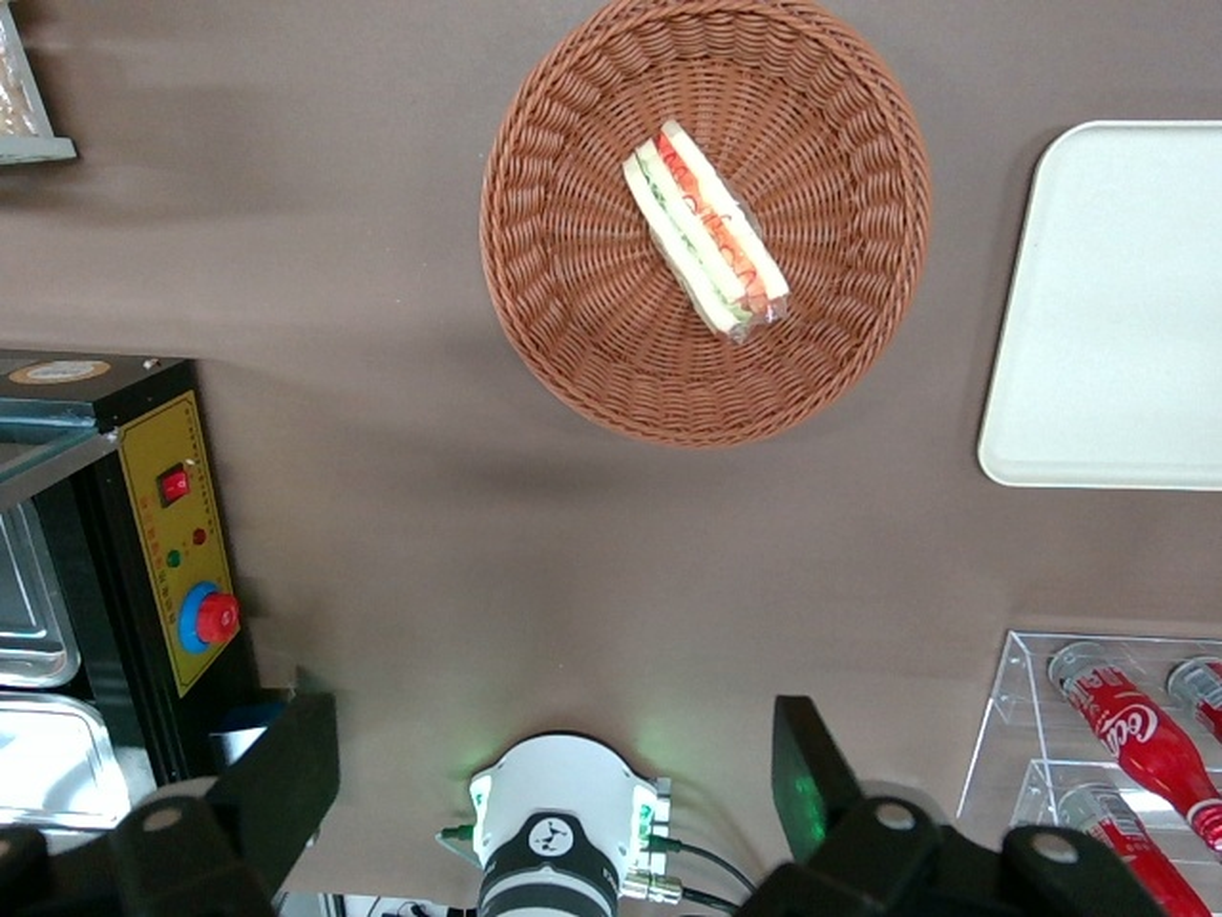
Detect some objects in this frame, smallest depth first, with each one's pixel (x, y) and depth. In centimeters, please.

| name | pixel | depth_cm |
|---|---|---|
| wrapped sandwich | [705, 235] | 44.8 |
| brown wicker basket | [804, 121] | 49.3 |
| red soda bottle | [1146, 744] | 54.6 |
| white rectangular tray | [1108, 365] | 56.0 |
| red soda bottle | [1098, 810] | 59.3 |

